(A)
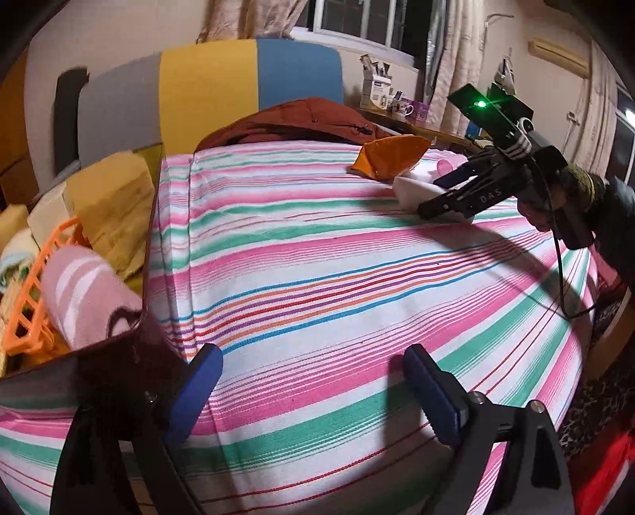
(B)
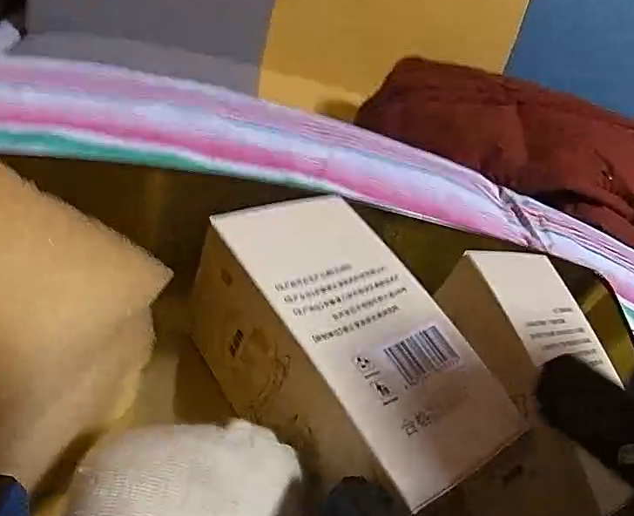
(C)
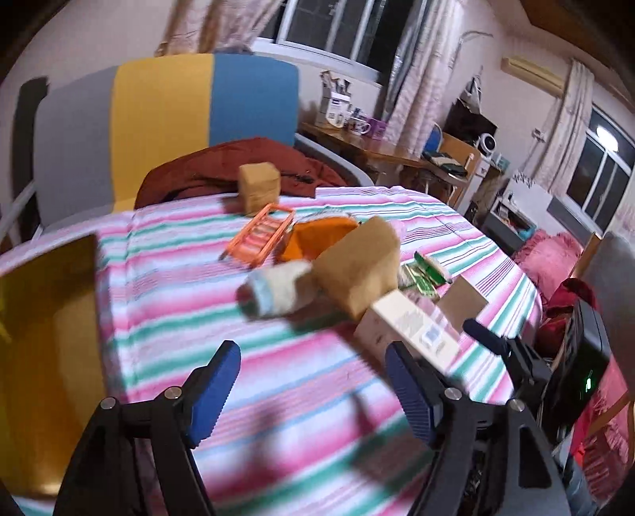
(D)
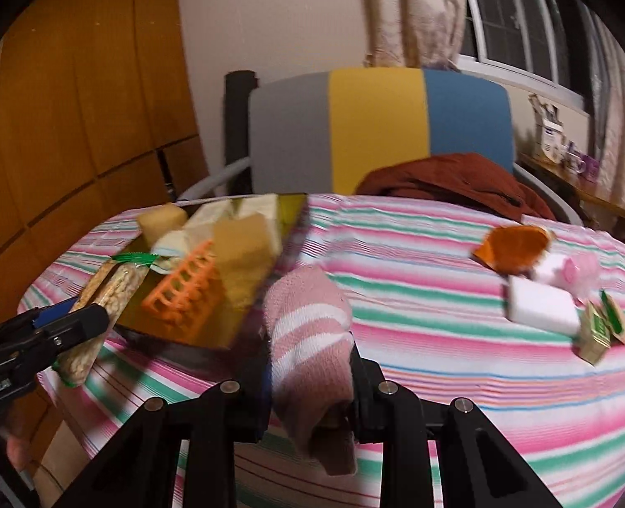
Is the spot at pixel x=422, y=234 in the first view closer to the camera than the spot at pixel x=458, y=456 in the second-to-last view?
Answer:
No
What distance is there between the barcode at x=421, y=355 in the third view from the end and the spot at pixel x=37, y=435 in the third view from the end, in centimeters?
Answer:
9.7 cm
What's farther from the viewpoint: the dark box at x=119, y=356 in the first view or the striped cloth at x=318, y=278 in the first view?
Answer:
The striped cloth
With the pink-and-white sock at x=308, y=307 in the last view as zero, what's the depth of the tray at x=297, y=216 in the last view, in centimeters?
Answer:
20.2 cm
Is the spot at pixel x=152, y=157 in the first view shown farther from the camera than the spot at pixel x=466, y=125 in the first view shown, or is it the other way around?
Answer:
The spot at pixel x=466, y=125 in the first view shown
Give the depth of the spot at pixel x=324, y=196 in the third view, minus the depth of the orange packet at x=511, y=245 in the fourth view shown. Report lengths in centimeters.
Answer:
25.0 cm
